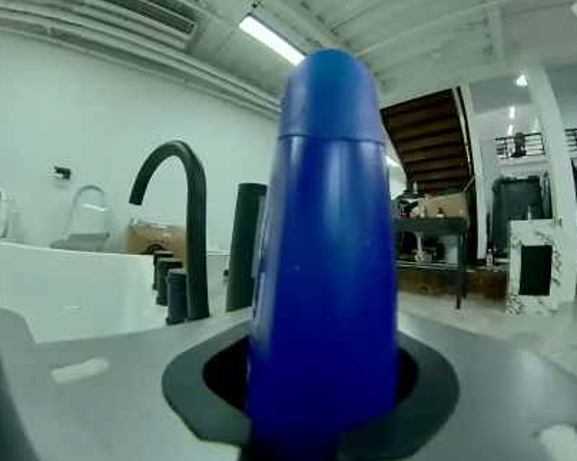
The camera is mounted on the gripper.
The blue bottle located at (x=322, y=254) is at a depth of 52mm.
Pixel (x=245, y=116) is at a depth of 2909mm.
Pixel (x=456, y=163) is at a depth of 2895mm.
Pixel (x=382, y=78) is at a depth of 2329mm.
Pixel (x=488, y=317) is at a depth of 1236mm.
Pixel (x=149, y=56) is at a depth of 1743mm.
